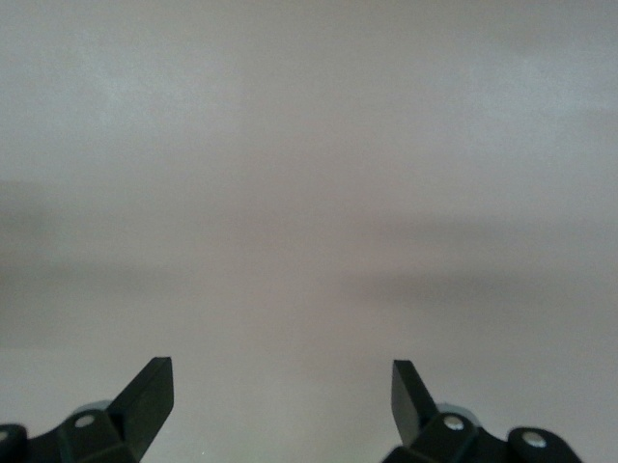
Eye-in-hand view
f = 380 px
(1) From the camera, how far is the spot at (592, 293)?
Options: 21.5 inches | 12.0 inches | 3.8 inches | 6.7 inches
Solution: 21.5 inches
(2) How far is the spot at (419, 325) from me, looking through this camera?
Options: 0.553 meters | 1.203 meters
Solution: 0.553 meters
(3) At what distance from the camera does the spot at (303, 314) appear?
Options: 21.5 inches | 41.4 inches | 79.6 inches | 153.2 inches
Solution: 21.5 inches
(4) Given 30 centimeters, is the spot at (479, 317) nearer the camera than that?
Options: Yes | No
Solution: No
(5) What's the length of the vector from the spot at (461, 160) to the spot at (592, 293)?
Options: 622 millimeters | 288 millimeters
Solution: 288 millimeters
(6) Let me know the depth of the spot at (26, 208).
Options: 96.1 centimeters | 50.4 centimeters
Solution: 50.4 centimeters
